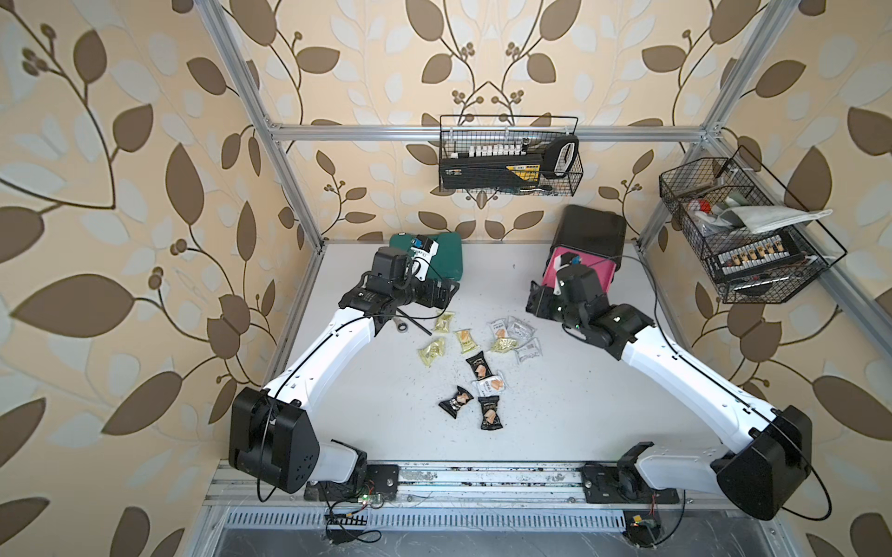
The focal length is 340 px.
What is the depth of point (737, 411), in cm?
42.6
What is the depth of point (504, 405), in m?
0.870
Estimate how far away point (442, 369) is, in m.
0.929
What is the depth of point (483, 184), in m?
0.878
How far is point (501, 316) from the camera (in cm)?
103.0
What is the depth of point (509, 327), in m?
0.983
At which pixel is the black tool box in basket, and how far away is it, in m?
(481, 167), 0.834 m
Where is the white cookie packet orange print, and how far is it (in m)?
(499, 327), 0.993 m
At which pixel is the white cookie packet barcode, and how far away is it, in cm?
(533, 348), 95.0 cm
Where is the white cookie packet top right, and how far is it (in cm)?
(517, 329), 98.2 cm
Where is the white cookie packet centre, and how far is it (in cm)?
(491, 385), 88.2 cm
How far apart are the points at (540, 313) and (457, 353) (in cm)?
33.8
